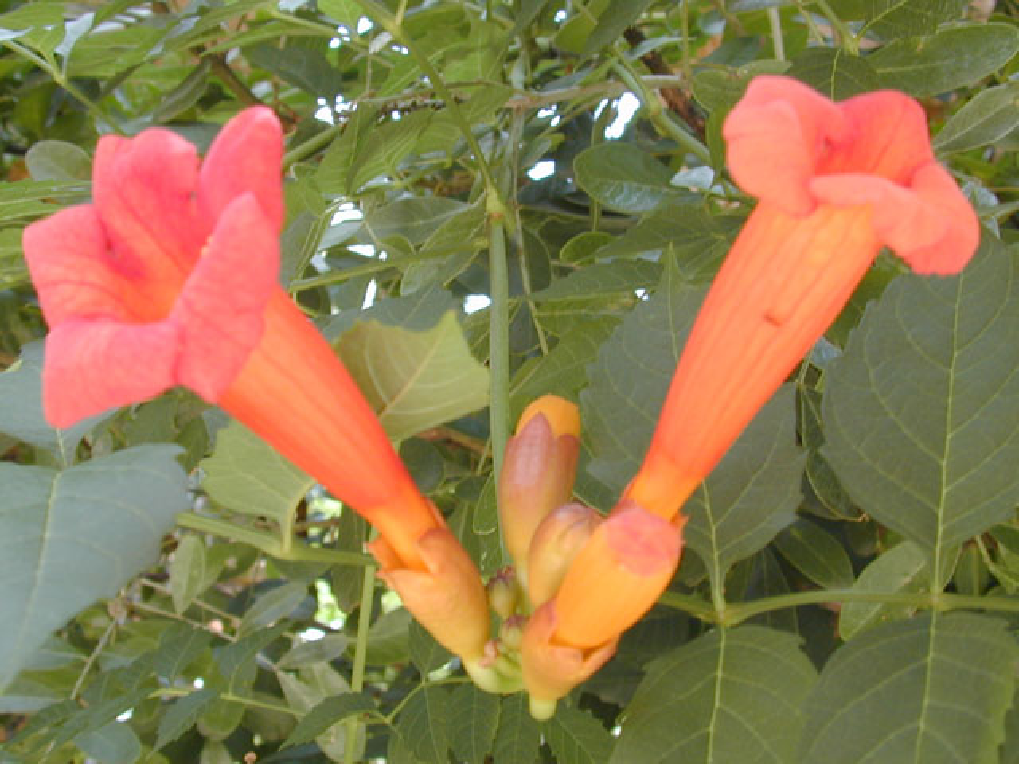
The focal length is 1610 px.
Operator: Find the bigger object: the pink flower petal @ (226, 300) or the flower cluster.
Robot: The flower cluster.
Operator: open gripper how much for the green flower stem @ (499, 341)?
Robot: 0.3 centimeters.
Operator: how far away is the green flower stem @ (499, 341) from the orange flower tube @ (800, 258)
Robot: 7.5 centimeters.
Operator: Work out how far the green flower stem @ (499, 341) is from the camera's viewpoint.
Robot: 26.7 centimeters.
